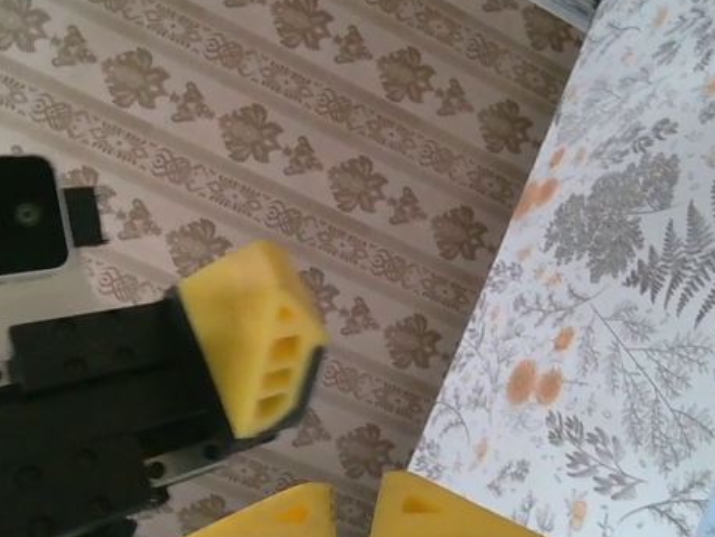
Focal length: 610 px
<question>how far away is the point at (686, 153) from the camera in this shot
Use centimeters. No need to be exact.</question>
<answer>Around 43 cm.</answer>
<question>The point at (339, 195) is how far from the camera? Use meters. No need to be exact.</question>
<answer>I'd estimate 0.71 m.</answer>
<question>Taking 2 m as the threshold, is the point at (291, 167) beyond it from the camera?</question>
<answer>no</answer>
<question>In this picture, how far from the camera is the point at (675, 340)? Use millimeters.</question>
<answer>It's about 362 mm away.</answer>
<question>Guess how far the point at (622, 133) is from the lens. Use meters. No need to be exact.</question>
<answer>About 0.52 m.</answer>
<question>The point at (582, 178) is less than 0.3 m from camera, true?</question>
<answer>no</answer>
